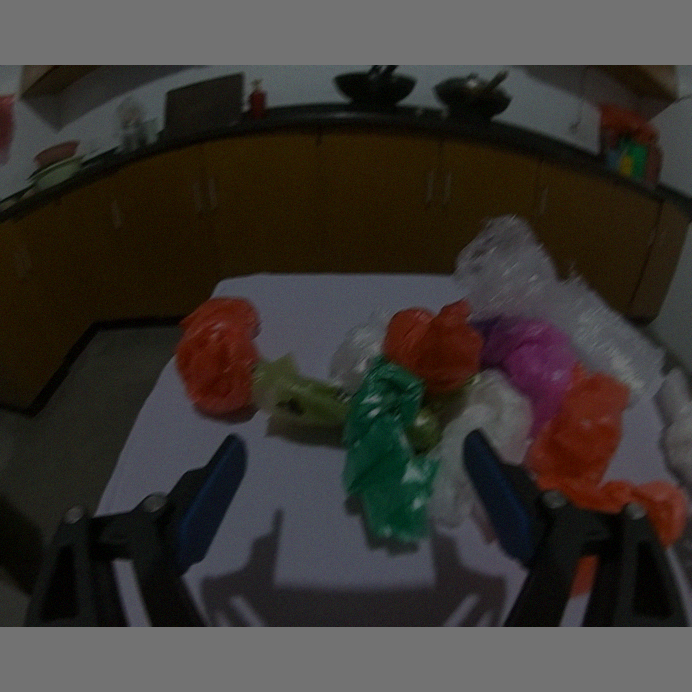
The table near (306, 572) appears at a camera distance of 0.142 m.
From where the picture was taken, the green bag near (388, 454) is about 0.143 m away.
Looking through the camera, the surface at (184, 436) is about 0.211 m away.
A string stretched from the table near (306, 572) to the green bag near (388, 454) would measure 0.086 m.
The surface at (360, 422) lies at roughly 0.155 m from the camera.
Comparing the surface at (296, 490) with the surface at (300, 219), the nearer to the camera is the surface at (296, 490).
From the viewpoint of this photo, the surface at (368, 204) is 0.947 m away.
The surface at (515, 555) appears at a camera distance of 0.060 m.
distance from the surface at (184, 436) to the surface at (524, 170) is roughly 1.182 m
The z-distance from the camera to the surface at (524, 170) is 0.836 m.
